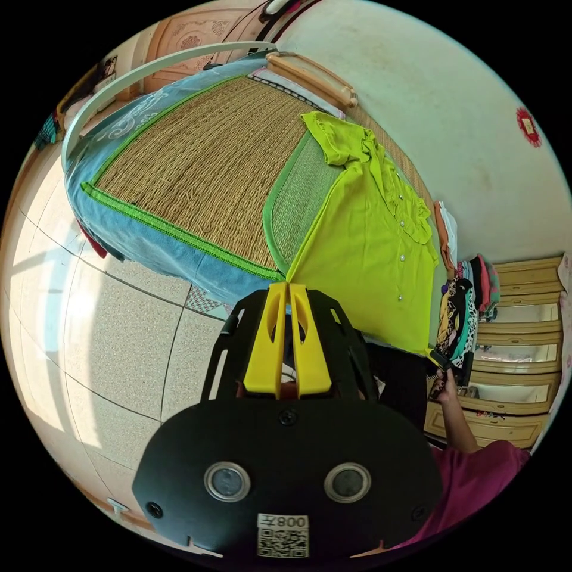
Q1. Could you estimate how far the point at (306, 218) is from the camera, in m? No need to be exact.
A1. About 0.29 m.

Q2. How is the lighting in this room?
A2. Bright, with sunlight on the floor

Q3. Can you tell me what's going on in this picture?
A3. A black and yellow gripper is held over a bed where a bright green shirt is laid out on a woven mat, with a person's arm and a stack of clothes off to the right.

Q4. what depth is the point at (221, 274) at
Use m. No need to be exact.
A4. About 0.24 m.

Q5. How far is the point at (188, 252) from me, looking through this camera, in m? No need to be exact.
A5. About 0.21 m.

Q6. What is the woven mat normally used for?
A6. It is normally used as a cool surface to lie or sleep on.

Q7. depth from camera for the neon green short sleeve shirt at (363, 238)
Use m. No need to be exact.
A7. About 0.39 m.

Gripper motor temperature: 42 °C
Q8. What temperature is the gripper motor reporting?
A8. 42 °C

